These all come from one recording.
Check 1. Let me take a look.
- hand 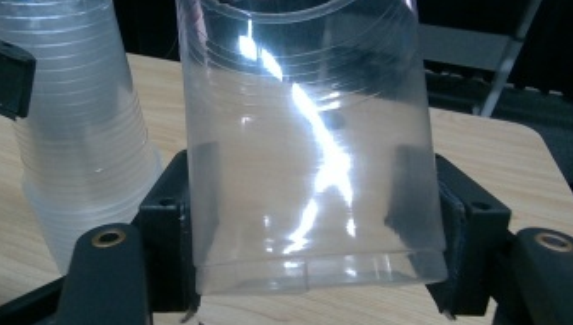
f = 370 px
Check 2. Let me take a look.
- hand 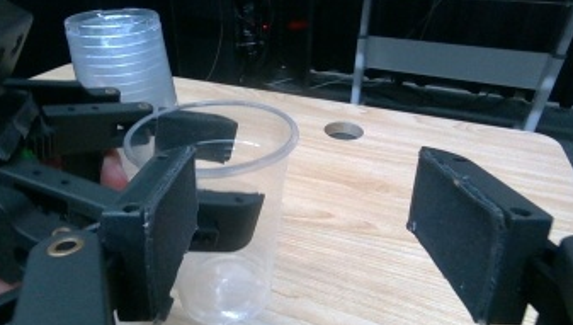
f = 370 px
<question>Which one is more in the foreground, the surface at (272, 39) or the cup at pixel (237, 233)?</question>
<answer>cup at pixel (237, 233)</answer>
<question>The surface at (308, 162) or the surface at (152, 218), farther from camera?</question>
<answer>surface at (308, 162)</answer>
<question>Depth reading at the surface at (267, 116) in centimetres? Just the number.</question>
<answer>18.9</answer>
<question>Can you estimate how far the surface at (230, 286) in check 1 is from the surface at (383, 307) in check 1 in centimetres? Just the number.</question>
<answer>21.0</answer>
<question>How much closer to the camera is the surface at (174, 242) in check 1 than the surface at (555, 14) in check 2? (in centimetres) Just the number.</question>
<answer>161.0</answer>
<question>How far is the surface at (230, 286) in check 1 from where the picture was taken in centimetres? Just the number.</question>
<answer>6.8</answer>
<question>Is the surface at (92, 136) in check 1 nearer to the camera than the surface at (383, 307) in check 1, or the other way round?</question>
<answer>surface at (92, 136) in check 1</answer>
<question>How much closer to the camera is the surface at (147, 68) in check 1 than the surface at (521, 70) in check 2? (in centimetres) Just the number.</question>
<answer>102.5</answer>
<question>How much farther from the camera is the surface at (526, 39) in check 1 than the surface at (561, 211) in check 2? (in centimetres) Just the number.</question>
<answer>154.6</answer>
